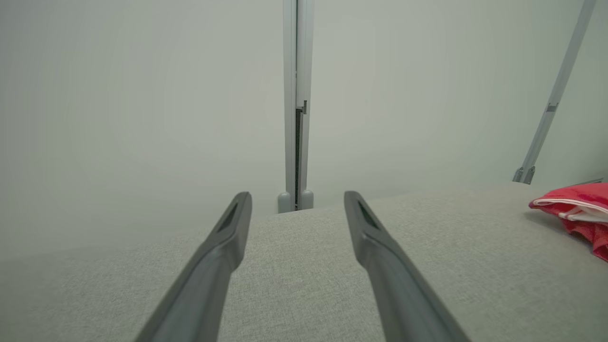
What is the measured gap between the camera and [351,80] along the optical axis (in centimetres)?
62.4

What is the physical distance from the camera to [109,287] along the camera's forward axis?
23.3 centimetres

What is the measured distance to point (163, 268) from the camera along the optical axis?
0.261m

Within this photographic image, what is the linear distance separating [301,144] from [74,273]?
52.8 centimetres

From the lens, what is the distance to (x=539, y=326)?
198 mm

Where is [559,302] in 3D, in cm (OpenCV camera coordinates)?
(26.3, 12.7, 22.1)

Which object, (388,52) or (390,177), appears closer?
(388,52)

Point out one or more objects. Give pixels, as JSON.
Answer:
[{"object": "garment", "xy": [576, 211]}]

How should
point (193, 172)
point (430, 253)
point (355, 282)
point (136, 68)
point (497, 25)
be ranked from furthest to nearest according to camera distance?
point (497, 25) → point (193, 172) → point (136, 68) → point (430, 253) → point (355, 282)

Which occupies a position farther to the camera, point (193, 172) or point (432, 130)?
point (432, 130)

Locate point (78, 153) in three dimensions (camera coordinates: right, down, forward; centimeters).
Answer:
(-51.6, -6.1, 49.9)

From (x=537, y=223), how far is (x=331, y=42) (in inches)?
22.14

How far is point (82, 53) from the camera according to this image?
0.434 meters

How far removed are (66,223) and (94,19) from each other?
0.480 meters

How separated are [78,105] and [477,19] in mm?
1055

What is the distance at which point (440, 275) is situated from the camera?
25.0cm

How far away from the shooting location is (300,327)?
0.197 meters

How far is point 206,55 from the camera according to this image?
505 mm
